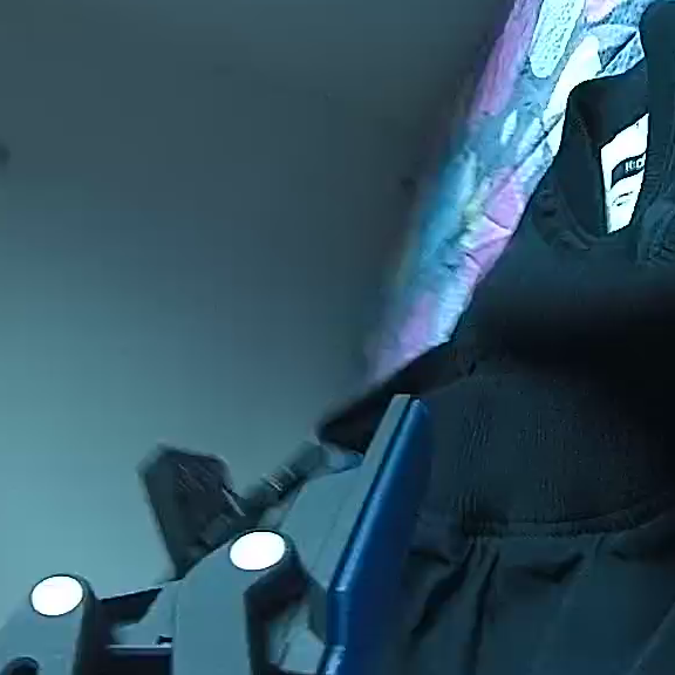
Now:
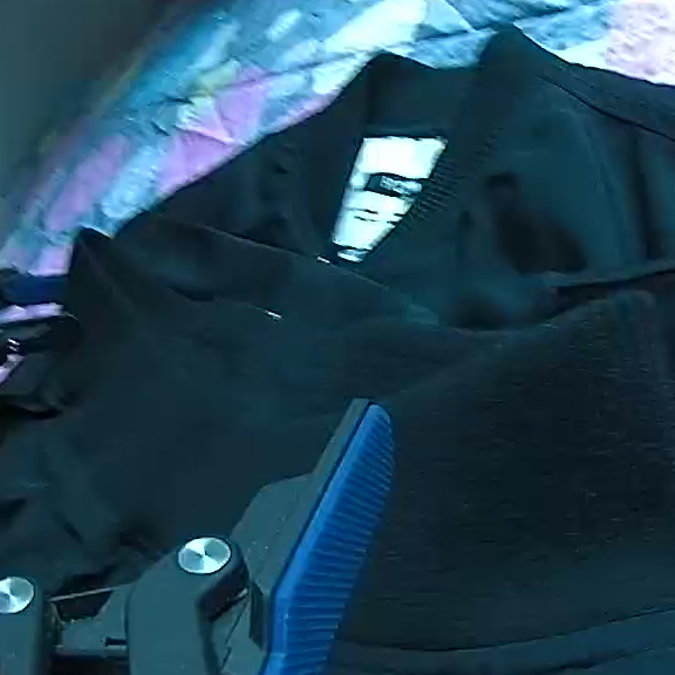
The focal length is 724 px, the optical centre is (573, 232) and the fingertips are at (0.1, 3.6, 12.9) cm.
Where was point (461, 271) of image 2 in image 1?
out of view
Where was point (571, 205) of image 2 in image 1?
out of view
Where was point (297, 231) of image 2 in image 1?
[580, 244]
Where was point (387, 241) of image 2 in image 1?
[640, 206]
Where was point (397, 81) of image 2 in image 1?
[603, 97]
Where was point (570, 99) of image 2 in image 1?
out of view
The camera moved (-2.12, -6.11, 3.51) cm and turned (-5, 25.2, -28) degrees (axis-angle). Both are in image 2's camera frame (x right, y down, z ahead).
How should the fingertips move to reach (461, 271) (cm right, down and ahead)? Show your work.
Match in image 1: out of view, so can't triangulate
Estimated depth ≈ 22.8 cm
Right of the camera = (x - centre x) · depth / focal length = (461 - 573) · 22.8 / 724 = -3.5 cm
Down from the camera = (y - centre y) · depth / focal length = (271 - 232) · 22.8 / 724 = 1.2 cm
From the fingertips = (right, down, depth) - fingertips = (-3.5, 1.2, 22.8) - (0.1, 3.6, 12.9) = (-3.6, -2.4, 9.9) cm
Would the fingertips close on that exact spot? no
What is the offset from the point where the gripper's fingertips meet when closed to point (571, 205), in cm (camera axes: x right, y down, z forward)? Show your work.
Match in image 1: out of view, so can't triangulate
Estimated depth ≈ 21.2 cm
Right of the camera = (x - centre x) · depth / focal length = (571 - 573) · 21.2 / 724 = -0.1 cm
Down from the camera = (y - centre y) · depth / focal length = (205 - 232) · 21.2 / 724 = -0.8 cm
From the fingertips = (right, down, depth) - fingertips = (-0.1, -0.8, 21.2) - (0.1, 3.6, 12.9) = (-0.2, -4.4, 8.3) cm
Would the fingertips close on that exact spot? no
